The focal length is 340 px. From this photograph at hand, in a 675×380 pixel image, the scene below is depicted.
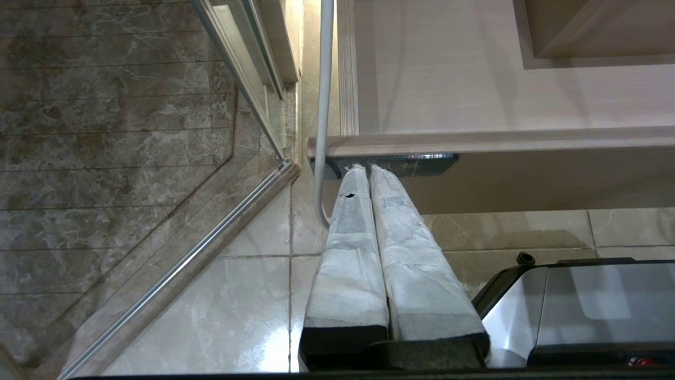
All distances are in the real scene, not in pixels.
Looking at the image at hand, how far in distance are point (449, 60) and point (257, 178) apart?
1.210ft

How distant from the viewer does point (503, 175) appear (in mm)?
269

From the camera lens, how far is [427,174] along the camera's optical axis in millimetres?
257

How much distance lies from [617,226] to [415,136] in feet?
2.068

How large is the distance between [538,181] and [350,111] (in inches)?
6.71

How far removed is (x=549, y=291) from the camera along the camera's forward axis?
38.8 cm

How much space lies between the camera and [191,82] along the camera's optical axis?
684 mm

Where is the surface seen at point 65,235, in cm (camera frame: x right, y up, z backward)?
(-47.3, -7.5, -60.2)

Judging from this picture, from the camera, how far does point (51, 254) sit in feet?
1.954

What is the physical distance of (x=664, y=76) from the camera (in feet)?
1.456

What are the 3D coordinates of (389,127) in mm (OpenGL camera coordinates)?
(69, 81, -423)

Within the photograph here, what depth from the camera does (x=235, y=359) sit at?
569 millimetres

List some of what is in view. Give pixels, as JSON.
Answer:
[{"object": "cord", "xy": [322, 106]}]

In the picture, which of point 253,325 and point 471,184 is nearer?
point 471,184

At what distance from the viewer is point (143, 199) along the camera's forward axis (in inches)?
24.31

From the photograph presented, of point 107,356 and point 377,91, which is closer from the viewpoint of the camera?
point 377,91

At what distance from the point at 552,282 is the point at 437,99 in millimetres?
257

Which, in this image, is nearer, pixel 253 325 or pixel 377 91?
pixel 377 91
